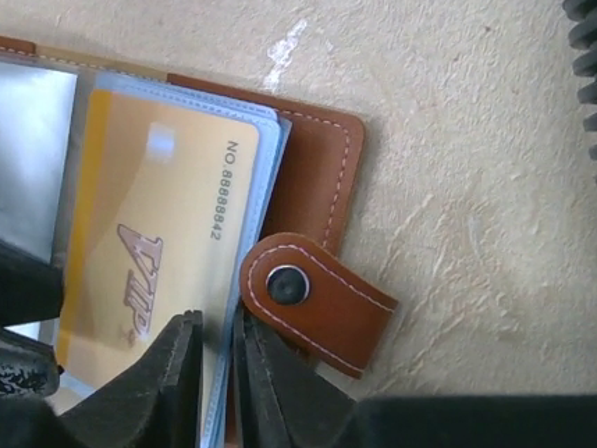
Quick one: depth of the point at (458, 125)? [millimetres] 142 mm.
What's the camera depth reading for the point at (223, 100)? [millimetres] 146 mm.
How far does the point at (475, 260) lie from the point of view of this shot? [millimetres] 144 mm.
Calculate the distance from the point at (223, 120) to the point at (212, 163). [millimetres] 11 mm.
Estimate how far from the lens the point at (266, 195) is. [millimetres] 143 mm.
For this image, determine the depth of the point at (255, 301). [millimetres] 137 mm.
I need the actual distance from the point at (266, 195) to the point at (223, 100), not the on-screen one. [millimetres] 26 mm.
